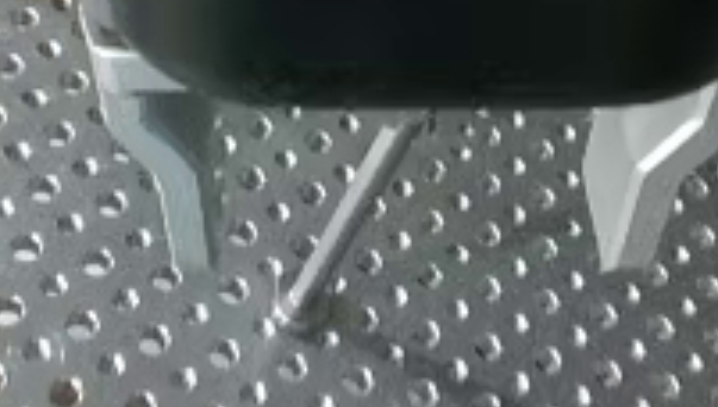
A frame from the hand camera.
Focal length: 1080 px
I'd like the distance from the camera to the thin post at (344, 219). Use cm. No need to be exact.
27 cm.

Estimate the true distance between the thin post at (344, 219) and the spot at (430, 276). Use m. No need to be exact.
0.07 m.

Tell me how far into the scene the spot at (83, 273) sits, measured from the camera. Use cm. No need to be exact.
30 cm.

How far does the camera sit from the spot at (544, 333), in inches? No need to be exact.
13 in.

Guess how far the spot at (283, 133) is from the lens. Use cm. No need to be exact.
35 cm.

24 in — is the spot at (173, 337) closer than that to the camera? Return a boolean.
True

